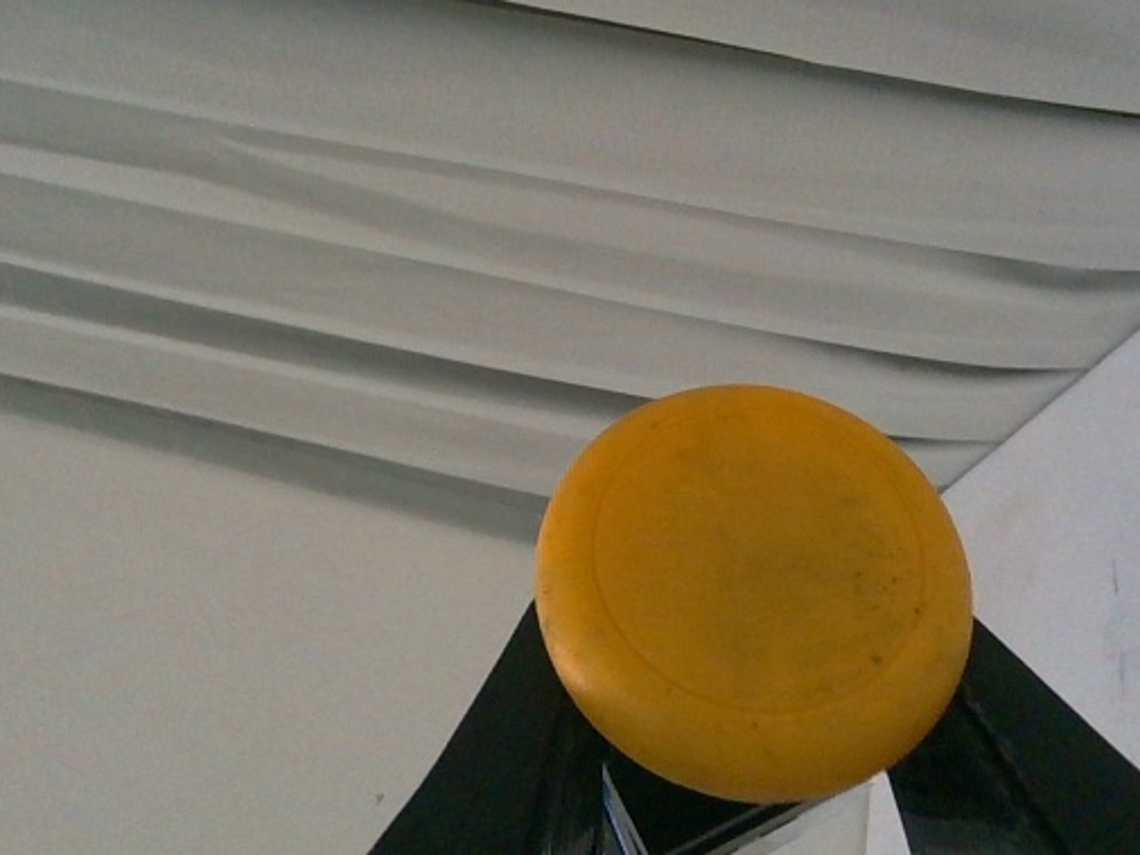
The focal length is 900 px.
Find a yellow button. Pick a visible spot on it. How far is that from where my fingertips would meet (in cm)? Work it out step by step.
Where the fingertips would meet: pixel (690, 555), depth ≈ 10.0 cm
Yellow button: pixel (750, 589), depth ≈ 7.1 cm
Ahead = object depth - fingertip depth = 7.1 - 10.0 = -2.9 cm
Right of the fingertips ≈ 0.2 cm
Down from the fingertips ≈ -0.4 cm
Straight-line distance = √(ahead² + right² + down²) = √((-2.9)² + 0.2² + (-0.4)²) = 2.9 cm
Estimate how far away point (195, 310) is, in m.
0.644
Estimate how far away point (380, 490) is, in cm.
86.1
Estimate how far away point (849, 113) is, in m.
0.375
